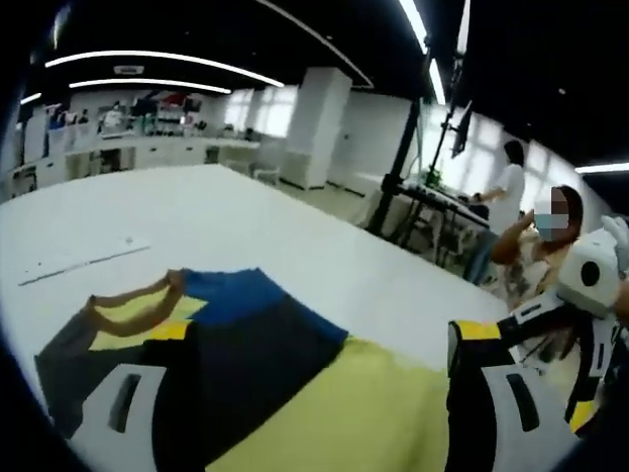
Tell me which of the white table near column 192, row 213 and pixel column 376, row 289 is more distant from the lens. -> The white table near column 192, row 213.
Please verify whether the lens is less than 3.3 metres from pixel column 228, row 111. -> No.
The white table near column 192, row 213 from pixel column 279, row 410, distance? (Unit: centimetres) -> 39.6 centimetres.
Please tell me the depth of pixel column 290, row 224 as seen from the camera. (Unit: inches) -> 18.0 inches.
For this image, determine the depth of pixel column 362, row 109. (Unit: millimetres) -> 4238 millimetres.
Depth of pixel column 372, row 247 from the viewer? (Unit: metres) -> 0.453 metres.
